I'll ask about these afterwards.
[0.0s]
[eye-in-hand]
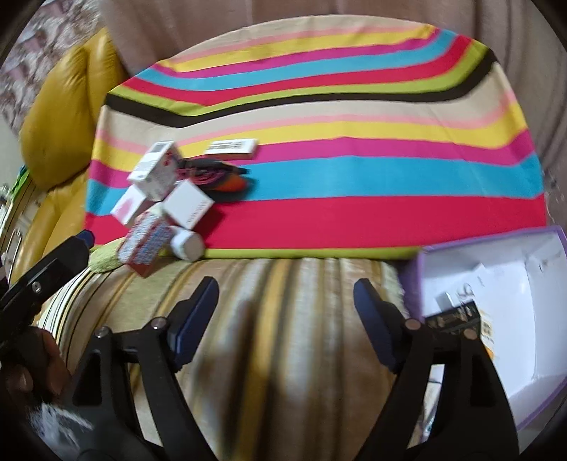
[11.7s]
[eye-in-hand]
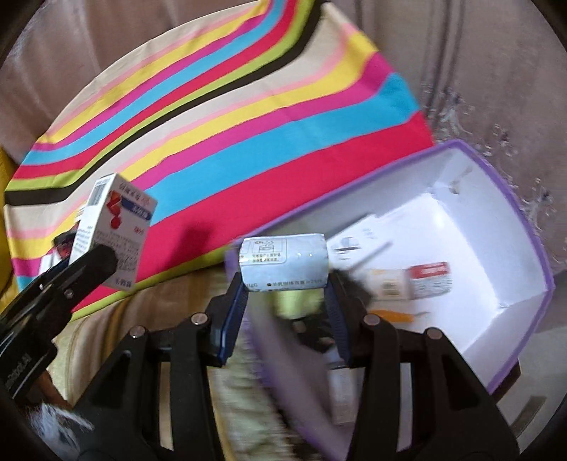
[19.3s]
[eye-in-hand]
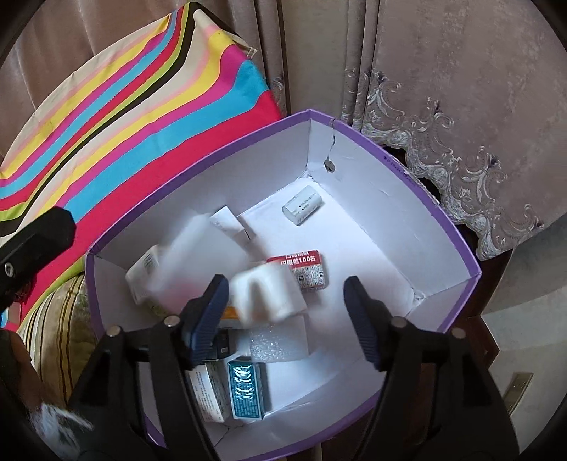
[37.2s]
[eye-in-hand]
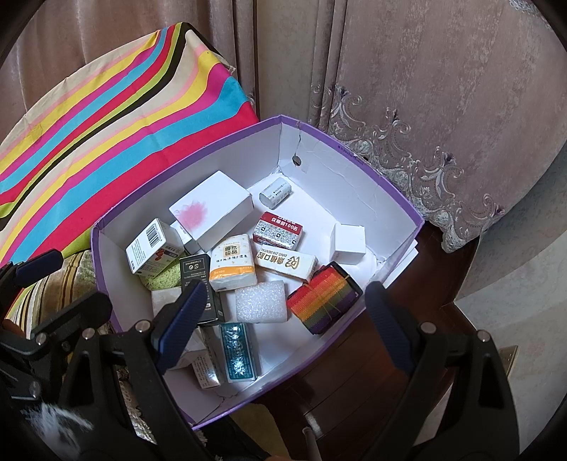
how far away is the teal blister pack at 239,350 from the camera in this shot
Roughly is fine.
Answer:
about 0.21 m
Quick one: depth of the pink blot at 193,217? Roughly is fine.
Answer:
about 0.25 m
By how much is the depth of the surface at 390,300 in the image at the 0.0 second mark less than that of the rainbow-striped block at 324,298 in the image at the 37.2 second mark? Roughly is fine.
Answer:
0.08 m
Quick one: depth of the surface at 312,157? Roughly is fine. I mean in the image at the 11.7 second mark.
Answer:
about 0.22 m
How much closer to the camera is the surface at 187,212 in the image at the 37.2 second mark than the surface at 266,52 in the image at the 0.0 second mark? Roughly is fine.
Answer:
0.22 m
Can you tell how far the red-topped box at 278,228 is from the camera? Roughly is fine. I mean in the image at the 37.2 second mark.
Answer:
about 0.29 m
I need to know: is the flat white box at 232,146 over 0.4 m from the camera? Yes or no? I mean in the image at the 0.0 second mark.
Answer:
no
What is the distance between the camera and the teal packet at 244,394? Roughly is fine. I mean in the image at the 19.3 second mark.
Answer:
about 0.17 m
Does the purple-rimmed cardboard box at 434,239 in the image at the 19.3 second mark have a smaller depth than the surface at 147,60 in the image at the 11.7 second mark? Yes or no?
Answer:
yes
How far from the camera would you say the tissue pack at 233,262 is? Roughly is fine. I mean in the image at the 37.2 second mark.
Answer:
about 0.24 m
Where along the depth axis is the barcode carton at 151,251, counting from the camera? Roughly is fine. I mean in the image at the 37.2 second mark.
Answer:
about 0.22 m
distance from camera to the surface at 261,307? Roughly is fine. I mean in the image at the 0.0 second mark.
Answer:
about 0.14 m
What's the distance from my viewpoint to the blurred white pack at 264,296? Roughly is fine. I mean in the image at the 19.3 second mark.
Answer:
about 0.16 m
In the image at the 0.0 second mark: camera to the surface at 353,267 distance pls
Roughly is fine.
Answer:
about 0.18 m
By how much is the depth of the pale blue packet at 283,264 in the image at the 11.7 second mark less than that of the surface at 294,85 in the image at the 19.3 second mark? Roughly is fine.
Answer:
0.59 m
